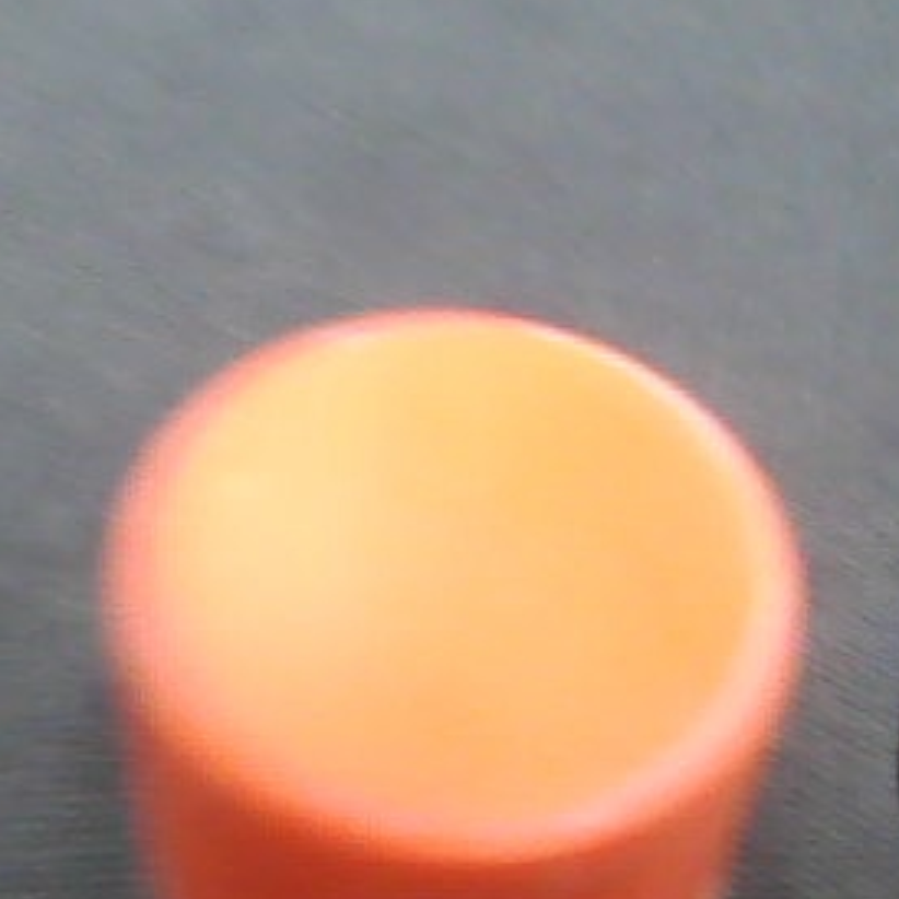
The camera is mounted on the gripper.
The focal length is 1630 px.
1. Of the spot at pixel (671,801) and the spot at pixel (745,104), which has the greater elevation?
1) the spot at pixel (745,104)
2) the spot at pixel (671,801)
2
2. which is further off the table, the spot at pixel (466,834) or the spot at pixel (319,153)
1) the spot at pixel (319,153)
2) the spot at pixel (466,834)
2
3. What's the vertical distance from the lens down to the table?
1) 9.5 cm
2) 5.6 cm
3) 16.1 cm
3
